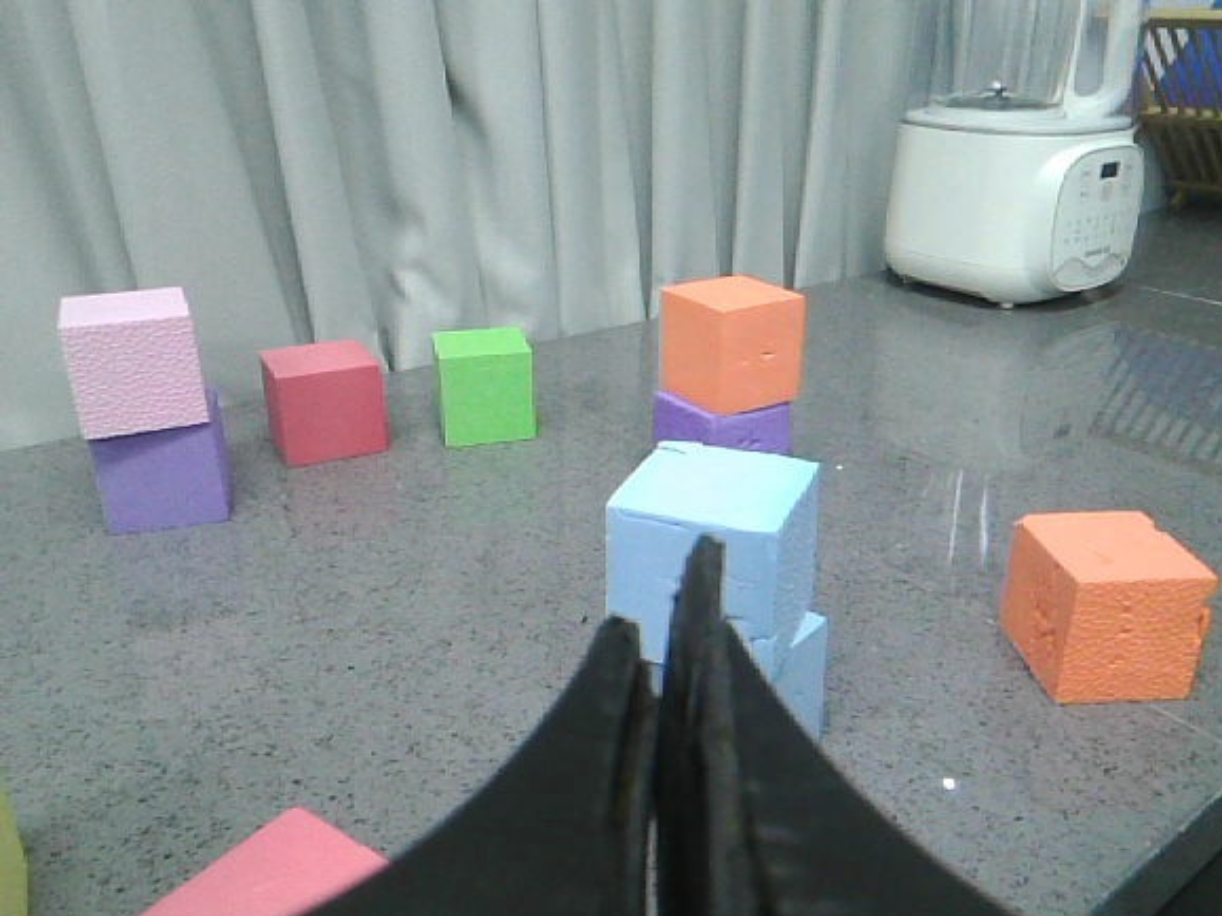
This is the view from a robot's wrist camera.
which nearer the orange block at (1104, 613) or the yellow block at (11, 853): yellow block
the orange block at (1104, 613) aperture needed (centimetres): 8.6
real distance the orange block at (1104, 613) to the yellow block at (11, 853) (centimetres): 39.8
